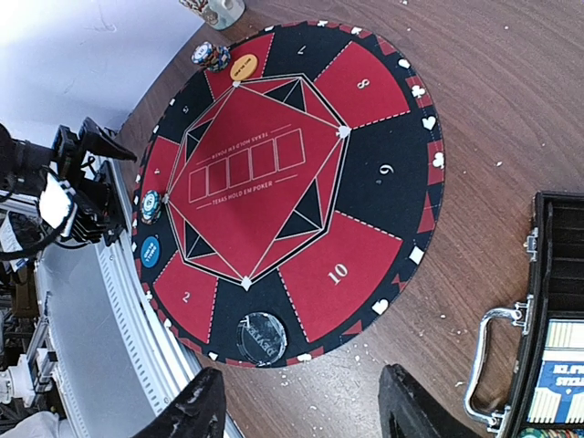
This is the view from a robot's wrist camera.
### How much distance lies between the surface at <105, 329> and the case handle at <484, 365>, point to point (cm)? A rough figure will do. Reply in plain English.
Around 59 centimetres.

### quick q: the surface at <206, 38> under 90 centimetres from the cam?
Yes.

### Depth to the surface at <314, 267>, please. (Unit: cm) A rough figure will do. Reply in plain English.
Close to 31 centimetres.

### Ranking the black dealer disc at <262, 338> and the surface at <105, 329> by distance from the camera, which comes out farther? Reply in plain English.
I think the surface at <105, 329>.

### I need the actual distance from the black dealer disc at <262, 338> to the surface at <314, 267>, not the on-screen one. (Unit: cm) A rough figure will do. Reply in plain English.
Around 10 centimetres, point to point.

